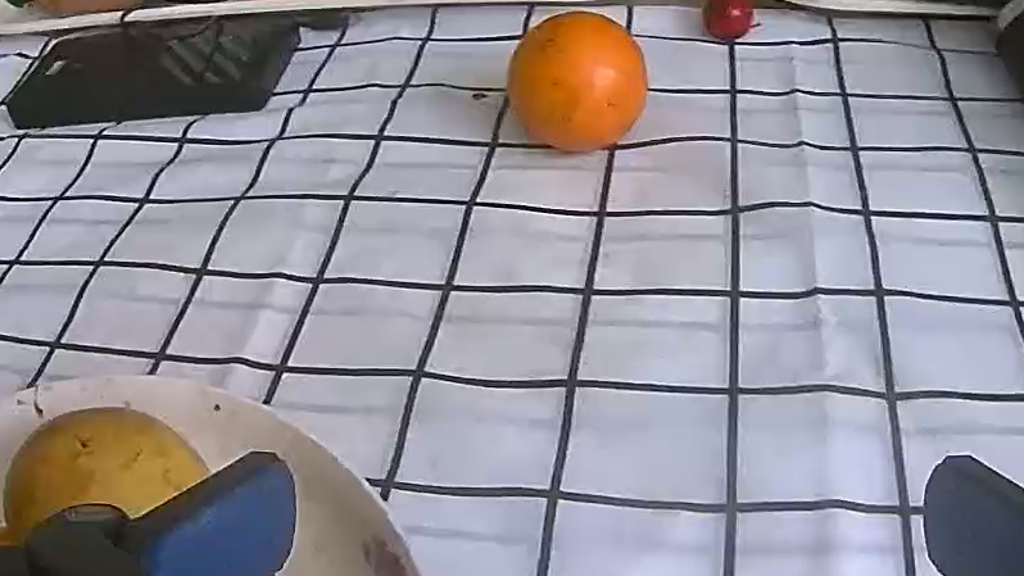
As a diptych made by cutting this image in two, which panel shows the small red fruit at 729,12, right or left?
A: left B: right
B
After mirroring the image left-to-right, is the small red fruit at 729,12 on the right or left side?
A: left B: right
A
